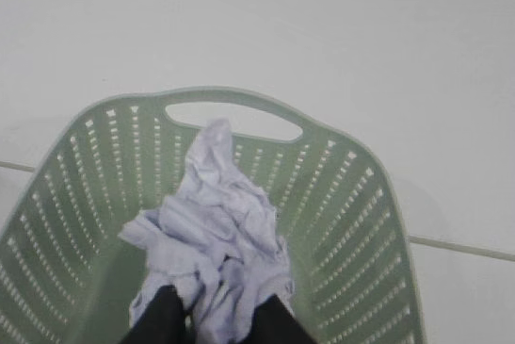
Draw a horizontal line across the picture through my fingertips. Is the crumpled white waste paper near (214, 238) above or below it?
above

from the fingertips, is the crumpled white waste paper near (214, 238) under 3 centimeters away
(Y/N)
Y

